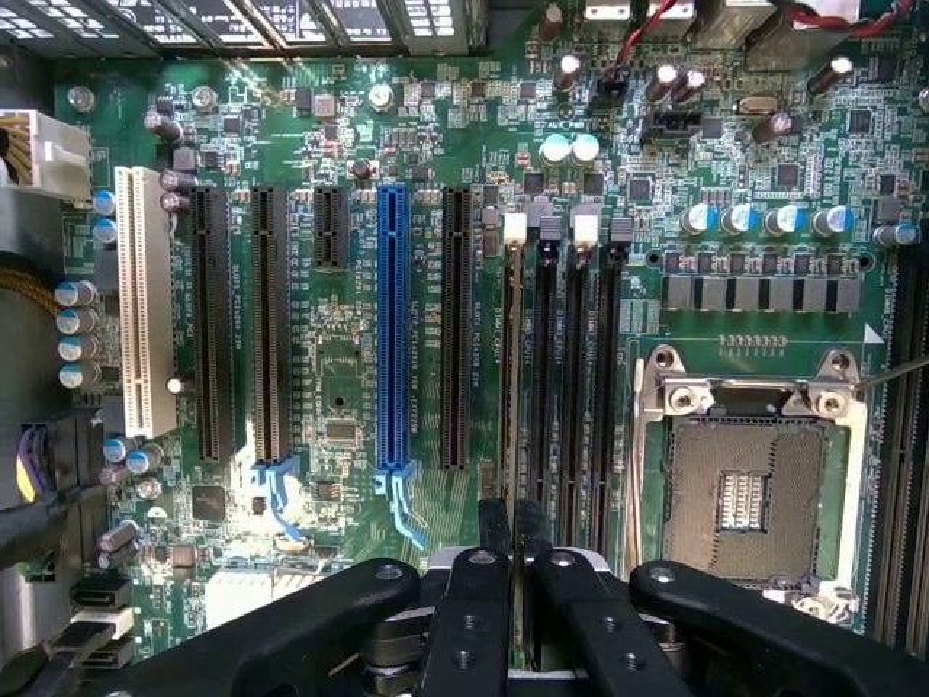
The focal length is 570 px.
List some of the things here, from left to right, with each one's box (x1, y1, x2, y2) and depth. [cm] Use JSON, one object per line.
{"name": "white power connector", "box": [0, 109, 91, 205], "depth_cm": 17.1}
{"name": "green computer motherboard", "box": [57, 20, 929, 656], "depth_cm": 18.4}

